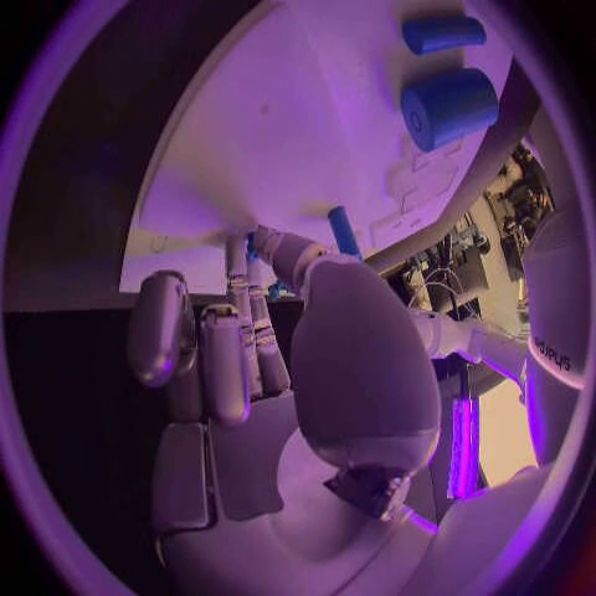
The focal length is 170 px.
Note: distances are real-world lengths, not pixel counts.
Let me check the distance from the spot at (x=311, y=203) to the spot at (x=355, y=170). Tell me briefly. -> approx 1.7 inches
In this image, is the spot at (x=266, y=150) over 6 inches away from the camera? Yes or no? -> No.
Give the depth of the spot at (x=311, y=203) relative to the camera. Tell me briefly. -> It's roughly 5.3 inches from the lens.
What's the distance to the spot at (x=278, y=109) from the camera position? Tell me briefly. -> The camera is 2.4 inches from the spot at (x=278, y=109).
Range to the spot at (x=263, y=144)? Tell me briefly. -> About 3.0 inches from the camera.
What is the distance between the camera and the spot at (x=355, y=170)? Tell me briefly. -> 4.4 inches or so.
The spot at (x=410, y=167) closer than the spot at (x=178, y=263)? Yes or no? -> Yes.
